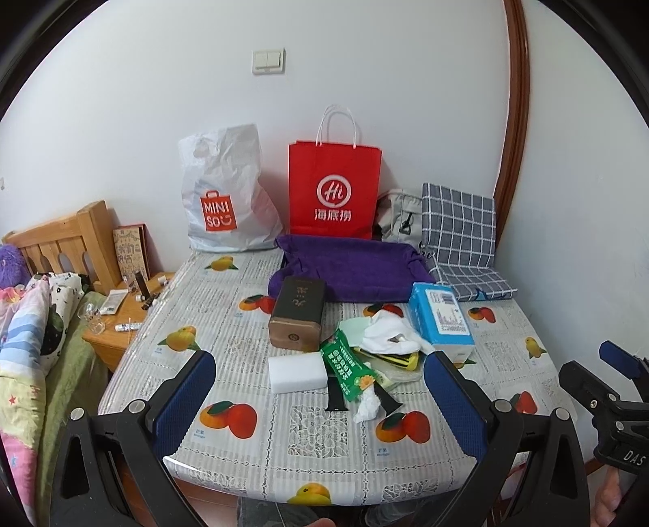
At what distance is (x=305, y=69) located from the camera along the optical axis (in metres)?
0.50

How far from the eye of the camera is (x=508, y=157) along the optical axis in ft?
1.95

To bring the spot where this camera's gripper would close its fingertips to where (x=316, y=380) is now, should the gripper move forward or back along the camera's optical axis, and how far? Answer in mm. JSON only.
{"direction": "forward", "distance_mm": 202}

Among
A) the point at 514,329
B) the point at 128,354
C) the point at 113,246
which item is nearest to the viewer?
the point at 128,354

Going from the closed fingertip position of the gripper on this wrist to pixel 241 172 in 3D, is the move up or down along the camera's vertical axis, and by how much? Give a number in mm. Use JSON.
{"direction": "up", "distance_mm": 276}

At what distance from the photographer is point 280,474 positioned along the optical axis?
236 mm

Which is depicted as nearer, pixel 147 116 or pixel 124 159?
pixel 147 116

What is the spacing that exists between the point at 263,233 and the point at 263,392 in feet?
1.33

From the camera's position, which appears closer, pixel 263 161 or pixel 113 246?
pixel 263 161

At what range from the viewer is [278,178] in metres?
0.69

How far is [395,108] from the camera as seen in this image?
0.57m

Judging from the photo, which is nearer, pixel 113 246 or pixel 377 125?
pixel 377 125

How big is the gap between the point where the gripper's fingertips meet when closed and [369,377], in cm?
21.8

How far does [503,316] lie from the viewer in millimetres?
488

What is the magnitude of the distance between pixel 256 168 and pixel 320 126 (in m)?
0.25

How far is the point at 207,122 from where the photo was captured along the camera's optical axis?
56.7cm

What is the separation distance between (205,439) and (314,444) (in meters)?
0.15

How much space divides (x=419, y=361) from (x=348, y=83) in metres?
0.70

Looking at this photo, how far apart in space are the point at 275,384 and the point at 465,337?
0.31 m

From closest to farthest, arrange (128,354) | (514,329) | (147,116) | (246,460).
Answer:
(246,460) < (128,354) < (514,329) < (147,116)

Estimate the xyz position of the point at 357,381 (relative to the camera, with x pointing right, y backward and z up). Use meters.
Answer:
(0.050, -0.319, -0.136)

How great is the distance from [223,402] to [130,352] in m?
0.22

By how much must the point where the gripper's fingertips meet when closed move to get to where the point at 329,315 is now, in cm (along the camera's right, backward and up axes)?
(1.7, -34.3, -3.0)

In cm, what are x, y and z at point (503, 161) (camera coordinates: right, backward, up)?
(64.3, -62.2, 42.1)

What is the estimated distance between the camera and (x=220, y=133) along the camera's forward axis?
1.375ft

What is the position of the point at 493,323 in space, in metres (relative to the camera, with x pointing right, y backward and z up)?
(0.397, -0.469, -0.095)

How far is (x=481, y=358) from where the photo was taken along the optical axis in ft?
1.28
